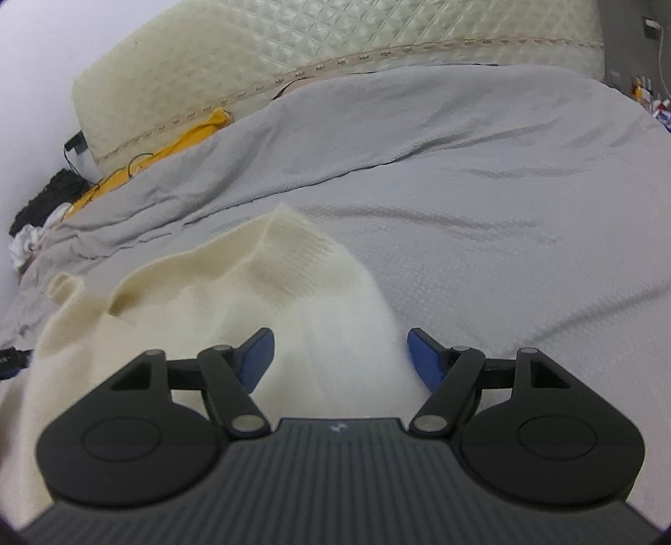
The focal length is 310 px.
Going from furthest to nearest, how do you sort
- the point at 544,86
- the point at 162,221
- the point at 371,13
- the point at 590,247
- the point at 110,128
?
the point at 110,128 > the point at 371,13 > the point at 162,221 > the point at 544,86 > the point at 590,247

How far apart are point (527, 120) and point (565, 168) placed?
0.12 m

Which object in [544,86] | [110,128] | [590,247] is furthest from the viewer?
[110,128]

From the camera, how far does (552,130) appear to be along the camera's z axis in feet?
1.09

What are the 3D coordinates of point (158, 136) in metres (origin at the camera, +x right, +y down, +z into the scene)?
(-0.554, -0.371, 0.756)

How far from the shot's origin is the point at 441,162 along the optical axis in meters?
0.36

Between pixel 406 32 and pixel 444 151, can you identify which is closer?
pixel 444 151

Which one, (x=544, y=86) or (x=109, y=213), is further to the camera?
(x=109, y=213)

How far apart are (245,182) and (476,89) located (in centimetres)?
37.8

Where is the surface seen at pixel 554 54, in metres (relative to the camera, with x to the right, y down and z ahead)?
(0.570, -0.557, 0.548)

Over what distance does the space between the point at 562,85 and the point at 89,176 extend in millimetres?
1544

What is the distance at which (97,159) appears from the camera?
79.8cm

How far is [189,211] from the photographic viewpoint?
464 millimetres

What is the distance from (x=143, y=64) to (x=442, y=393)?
3.356 ft

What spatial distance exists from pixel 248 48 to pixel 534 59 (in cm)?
74.7

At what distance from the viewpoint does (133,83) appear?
2.158 feet

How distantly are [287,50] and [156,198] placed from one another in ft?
1.55

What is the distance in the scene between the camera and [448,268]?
0.22 meters

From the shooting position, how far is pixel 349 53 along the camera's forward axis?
62.5 cm

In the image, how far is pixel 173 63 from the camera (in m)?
0.64

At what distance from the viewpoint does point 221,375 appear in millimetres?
75

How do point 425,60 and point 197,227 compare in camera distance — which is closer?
point 197,227

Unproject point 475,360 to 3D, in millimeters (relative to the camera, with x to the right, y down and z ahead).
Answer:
(40, 30, 84)
